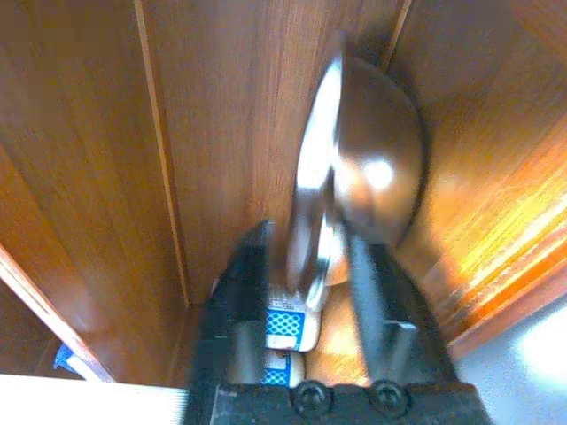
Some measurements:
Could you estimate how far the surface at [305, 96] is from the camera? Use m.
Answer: approx. 0.255 m
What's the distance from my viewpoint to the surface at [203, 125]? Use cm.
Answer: approx. 28.6 cm
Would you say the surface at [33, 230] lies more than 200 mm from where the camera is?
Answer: no
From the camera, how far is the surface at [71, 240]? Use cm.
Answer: approx. 16.7 cm
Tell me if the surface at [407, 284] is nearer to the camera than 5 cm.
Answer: no
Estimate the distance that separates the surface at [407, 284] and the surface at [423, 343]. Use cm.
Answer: approx. 1.6 cm
